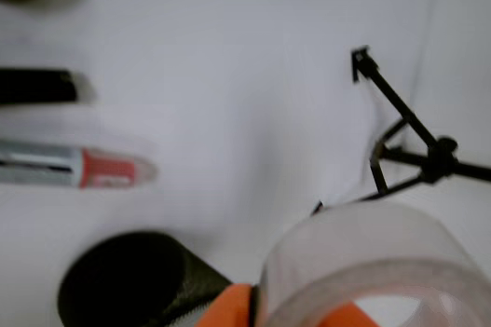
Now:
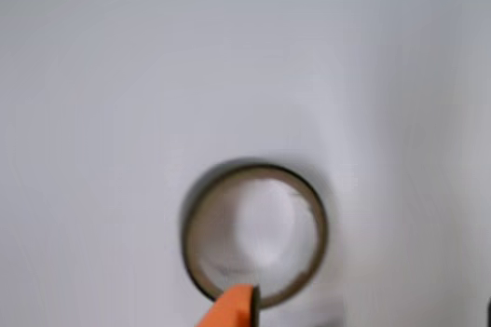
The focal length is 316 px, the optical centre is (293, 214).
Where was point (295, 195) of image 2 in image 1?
out of view
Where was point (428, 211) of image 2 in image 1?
[163, 2]
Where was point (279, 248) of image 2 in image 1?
out of view
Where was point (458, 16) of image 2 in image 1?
out of view
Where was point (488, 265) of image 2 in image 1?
[225, 81]
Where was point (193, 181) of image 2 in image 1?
out of view
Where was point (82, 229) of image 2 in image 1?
out of view
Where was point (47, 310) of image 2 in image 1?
out of view
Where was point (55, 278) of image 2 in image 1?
out of view
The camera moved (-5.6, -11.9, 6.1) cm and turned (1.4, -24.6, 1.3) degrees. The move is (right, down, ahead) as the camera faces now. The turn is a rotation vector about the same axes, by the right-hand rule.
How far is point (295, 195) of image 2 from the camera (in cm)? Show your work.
In image 1: out of view, so can't triangulate
Depth ≈ 11.7 cm
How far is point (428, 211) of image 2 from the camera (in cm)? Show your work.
In image 1: (163, 2)
Lens distortion: small
Without the rotation = (163, 2) rotated by (-1.4, 24.6, -1.3) degrees = (302, 30)
Shift in y = 30 - 211 = -181 px
Pixels from centre = 30 - 214 = -184 px
Depth = (focal length * move down - pixels from centre * move ahead) / shift = (316 * (-11.9) - (-184) * 6.1) / (-181) = (-3760.4 - (-1122.4)) / (-181) = -2638 / (-181) = 14.6 cm
